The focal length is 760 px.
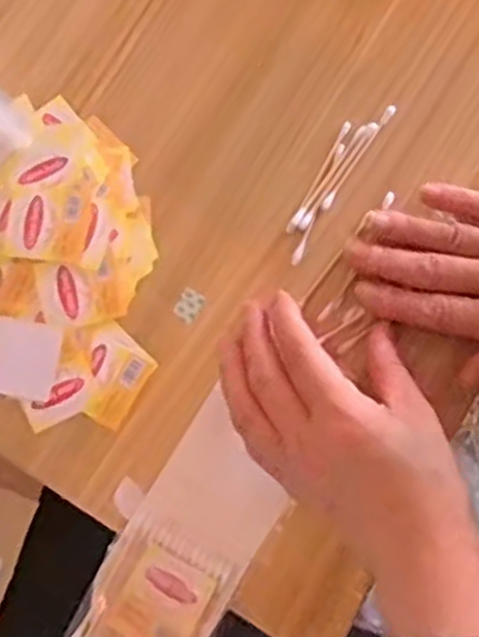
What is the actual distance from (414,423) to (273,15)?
0.259 metres

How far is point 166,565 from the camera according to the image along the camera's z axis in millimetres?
429

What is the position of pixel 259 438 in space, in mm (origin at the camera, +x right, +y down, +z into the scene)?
(12, 57, 387)

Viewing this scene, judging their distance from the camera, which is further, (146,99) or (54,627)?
(54,627)

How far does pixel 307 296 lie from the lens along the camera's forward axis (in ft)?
1.403

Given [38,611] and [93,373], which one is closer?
[93,373]

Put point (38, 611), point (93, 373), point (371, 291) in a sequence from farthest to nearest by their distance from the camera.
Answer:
point (38, 611), point (93, 373), point (371, 291)

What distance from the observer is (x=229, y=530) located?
42.9 cm

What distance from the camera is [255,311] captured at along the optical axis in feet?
1.345

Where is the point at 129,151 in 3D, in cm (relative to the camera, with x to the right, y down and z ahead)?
(-6.4, -10.1, 45.5)

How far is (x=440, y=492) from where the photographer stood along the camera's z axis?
14.05 inches

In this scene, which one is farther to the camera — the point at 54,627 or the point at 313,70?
the point at 54,627

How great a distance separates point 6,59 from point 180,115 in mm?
112

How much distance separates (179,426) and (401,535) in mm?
144

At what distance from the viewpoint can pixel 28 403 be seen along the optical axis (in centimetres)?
45.7

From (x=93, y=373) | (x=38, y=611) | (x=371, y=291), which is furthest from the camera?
(x=38, y=611)

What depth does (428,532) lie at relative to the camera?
350 mm

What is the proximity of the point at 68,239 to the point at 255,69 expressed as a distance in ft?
0.490

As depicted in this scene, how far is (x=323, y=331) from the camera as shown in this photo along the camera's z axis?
16.56 inches

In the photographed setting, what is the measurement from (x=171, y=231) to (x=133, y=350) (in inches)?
2.78

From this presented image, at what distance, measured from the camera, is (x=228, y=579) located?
426mm

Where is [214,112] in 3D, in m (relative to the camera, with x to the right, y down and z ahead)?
(-0.015, -0.126, 0.456)

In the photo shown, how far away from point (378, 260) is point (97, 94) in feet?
0.660
